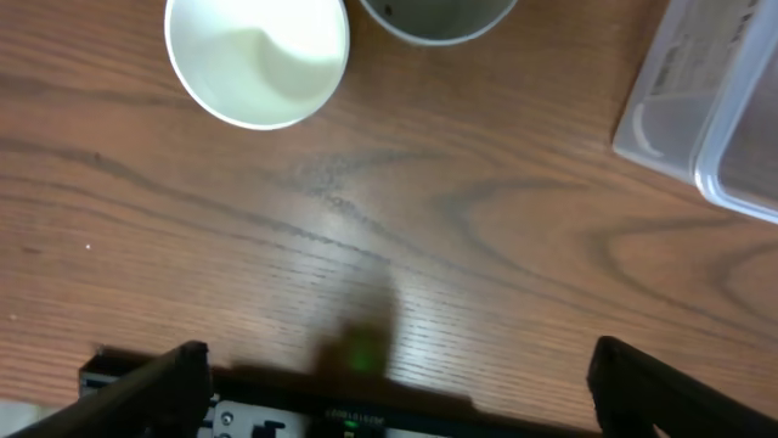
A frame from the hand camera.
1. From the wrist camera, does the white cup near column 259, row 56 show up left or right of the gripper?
left
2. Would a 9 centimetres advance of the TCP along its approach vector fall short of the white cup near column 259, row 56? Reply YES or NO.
YES
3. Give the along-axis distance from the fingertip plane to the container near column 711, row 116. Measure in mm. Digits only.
101
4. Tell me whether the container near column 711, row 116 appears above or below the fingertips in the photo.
above
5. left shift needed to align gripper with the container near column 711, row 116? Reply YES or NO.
NO
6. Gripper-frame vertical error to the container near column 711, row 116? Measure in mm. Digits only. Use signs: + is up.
38
